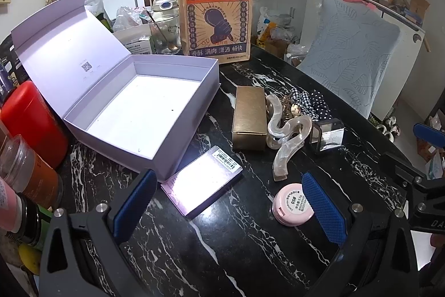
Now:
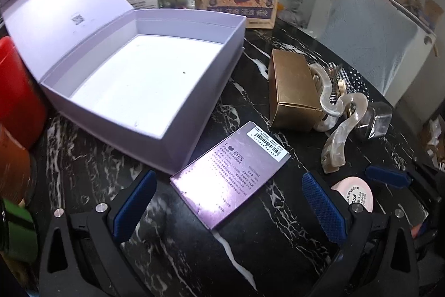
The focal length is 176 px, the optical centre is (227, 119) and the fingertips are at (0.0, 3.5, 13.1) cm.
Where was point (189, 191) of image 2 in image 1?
[173, 193]
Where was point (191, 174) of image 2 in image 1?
[174, 182]
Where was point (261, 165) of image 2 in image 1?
[219, 176]
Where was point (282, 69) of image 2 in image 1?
[240, 104]
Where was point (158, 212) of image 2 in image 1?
[154, 207]
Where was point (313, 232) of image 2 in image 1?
[263, 224]
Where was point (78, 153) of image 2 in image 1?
[97, 171]
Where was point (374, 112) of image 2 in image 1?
[321, 129]
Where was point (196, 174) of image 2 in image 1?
[177, 181]
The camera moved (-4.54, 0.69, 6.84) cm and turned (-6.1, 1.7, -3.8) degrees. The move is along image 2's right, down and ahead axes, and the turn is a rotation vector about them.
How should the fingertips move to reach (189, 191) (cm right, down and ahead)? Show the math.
In image 1: (173, 193)
Lens distortion: too large to triangulate
Depth by eye ≈ 11.8 cm
Right of the camera ≈ -2.8 cm
Down from the camera ≈ 5.2 cm
Offset = (right, down, depth) − fingertips = (-2.8, 5.2, 11.8) − (0.0, 3.5, 13.1) = (-2.8, 1.7, -1.3) cm
Is that point where the fingertips would close? maybe
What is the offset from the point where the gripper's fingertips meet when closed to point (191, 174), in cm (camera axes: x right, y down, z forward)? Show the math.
In image 1: (174, 182)
Lens distortion: too large to triangulate
Depth by eye ≈ 12.6 cm
Right of the camera ≈ -2.7 cm
Down from the camera ≈ 4.2 cm
Offset = (right, down, depth) − fingertips = (-2.7, 4.2, 12.6) − (0.0, 3.5, 13.1) = (-2.7, 0.7, -0.5) cm
Is that point where the fingertips would close? maybe
